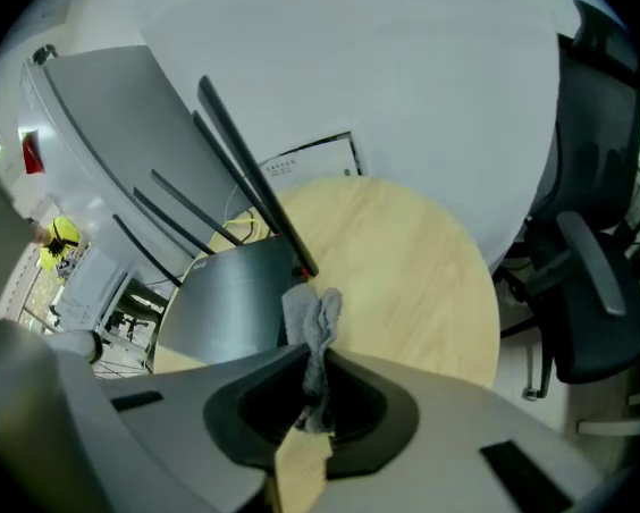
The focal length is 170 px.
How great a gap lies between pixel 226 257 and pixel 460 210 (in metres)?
0.585

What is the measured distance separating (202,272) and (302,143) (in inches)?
14.94

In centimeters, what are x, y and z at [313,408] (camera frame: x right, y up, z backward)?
(-0.4, -10.0, -9.1)

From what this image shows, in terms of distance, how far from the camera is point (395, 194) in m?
0.274

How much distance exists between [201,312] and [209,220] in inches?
5.69

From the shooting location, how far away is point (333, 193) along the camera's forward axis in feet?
1.147

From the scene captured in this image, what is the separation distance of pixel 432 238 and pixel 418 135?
27.9cm

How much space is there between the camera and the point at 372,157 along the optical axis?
14.83 inches

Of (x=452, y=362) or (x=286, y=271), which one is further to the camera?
(x=286, y=271)

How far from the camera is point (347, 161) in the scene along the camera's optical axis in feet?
1.210

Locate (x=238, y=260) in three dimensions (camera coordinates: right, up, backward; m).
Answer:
(-0.119, -0.006, -0.237)

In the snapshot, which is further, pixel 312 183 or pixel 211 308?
pixel 312 183

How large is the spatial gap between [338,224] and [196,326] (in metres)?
0.256

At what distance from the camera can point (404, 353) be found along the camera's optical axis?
131 mm

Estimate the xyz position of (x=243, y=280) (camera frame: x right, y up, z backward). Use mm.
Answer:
(-97, -31, -205)

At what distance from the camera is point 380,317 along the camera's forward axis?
161 millimetres

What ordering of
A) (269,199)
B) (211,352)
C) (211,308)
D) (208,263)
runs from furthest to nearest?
(208,263) → (211,308) → (211,352) → (269,199)

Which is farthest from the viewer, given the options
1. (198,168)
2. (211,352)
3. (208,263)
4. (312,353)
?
(198,168)

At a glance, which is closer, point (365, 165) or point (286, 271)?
point (286, 271)

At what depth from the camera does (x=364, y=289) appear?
7.35 inches

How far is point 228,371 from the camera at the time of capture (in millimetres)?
62

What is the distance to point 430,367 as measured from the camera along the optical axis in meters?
0.115

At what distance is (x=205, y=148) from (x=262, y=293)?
2.439ft
